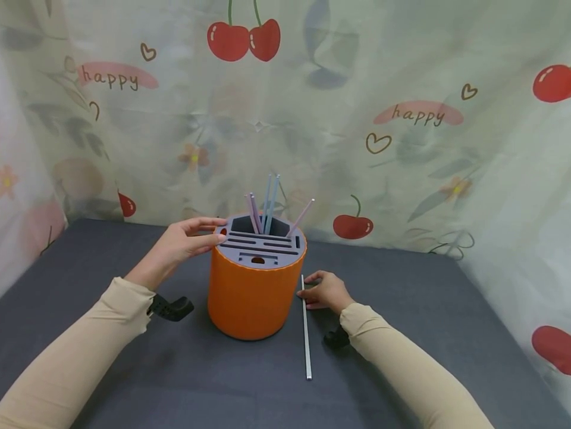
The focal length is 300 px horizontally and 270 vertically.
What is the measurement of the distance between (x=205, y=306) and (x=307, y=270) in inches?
10.59

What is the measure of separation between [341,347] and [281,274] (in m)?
0.235

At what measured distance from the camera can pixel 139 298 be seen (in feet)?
1.166

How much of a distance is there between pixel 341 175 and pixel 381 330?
375 millimetres

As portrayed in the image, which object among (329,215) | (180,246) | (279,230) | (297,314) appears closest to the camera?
(180,246)

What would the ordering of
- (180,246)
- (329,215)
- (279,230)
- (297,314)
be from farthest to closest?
(329,215)
(297,314)
(279,230)
(180,246)

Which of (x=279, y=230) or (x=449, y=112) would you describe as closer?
(x=279, y=230)

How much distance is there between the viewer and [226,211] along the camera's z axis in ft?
2.445

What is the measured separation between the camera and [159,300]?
0.385m

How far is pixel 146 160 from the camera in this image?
0.634 metres

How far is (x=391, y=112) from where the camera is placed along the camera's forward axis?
60.8 centimetres

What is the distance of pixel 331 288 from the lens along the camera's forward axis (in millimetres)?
559

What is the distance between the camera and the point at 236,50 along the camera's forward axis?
21.12 inches

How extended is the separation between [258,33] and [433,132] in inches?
15.89

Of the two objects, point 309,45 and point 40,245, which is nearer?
point 309,45

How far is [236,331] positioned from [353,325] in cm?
19.3

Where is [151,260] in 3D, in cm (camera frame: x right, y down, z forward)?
(-18.1, 6.9, 38.2)

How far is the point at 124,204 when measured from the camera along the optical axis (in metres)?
0.703

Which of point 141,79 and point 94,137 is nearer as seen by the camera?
point 141,79

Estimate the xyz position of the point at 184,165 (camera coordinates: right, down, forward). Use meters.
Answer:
(-0.234, -0.126, 0.667)

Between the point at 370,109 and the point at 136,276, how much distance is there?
534mm

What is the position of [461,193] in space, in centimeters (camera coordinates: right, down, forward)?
(40.9, -5.3, 74.1)

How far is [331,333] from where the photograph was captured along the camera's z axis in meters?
0.544
